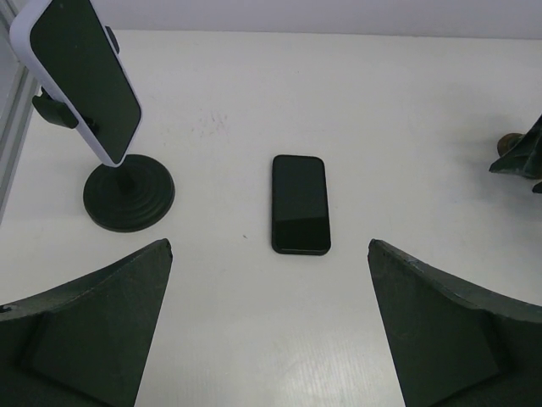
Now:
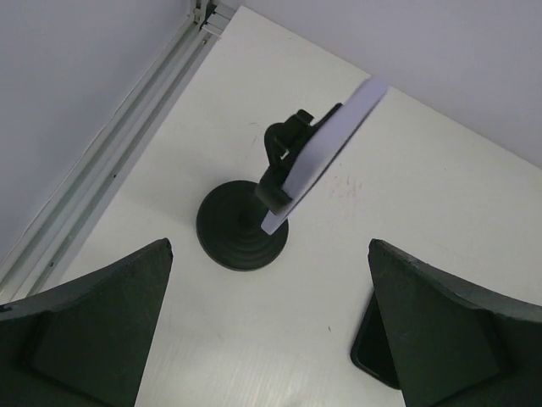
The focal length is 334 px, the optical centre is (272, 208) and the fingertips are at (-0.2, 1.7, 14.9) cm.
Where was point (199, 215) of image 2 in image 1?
[85, 203]
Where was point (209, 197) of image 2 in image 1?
[87, 185]
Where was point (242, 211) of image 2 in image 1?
[120, 179]
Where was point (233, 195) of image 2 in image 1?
[107, 173]
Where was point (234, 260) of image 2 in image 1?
[131, 221]
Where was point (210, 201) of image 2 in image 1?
[89, 187]
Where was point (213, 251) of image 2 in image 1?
[109, 222]
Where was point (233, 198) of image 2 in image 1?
[108, 175]
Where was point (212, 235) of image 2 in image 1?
[103, 212]
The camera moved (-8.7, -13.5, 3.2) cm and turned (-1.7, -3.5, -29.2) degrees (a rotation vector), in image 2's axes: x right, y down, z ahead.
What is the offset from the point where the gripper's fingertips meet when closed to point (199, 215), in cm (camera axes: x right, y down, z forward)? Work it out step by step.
Match in image 1: (85, 203)
Lens distortion: small
With the camera's turn undone = (85, 203) rotated by (1.7, 3.5, 29.2) degrees = (137, 110)
Parallax in y = 110 - 215 = -105 px
Pixels from centre = 110 - 208 = -98 px
Depth = (focal length × move down - pixels from centre × move ahead) / parallax = (334 × (-13.5) - (-98) × 3.2) / (-105) = (-4509 - (-313.6)) / (-105) = -4195.4 / (-105) = 40.0 cm
Right of the camera = (x - centre x) × depth / focal length = (199 - 272) × 40.0 / 334 = -8.7 cm
Down from the camera = (y - centre y) × depth / focal length = (215 - 208) × 40.0 / 334 = 0.8 cm
From the fingertips = (right, down, depth) - fingertips = (-8.7, 0.8, 40.0) - (-0.2, 1.7, 14.9) = (-8.5, -0.9, 25.1) cm
Between the fingers? no
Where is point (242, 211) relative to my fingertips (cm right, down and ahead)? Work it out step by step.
Match in image 1: (120, 179)
Lens distortion: small
With the camera's turn undone = (120, 179) rotated by (1.7, 3.5, 29.2) degrees = (177, 106)
Parallax in y = 106 - 211 = -105 px
Pixels from centre = 106 - 208 = -102 px
Depth = (focal length × move down - pixels from centre × move ahead) / parallax = (334 × (-13.5) - (-102) × 3.2) / (-105) = (-4509 - (-326.4)) / (-105) = -4182.6 / (-105) = 39.8 cm
Right of the camera = (x - centre x) × depth / focal length = (242 - 272) × 39.8 / 334 = -3.6 cm
Down from the camera = (y - centre y) × depth / focal length = (211 - 208) × 39.8 / 334 = 0.4 cm
From the fingertips = (right, down, depth) - fingertips = (-3.6, 0.4, 39.8) - (-0.2, 1.7, 14.9) = (-3.4, -1.3, 24.9) cm
Between the fingers? no
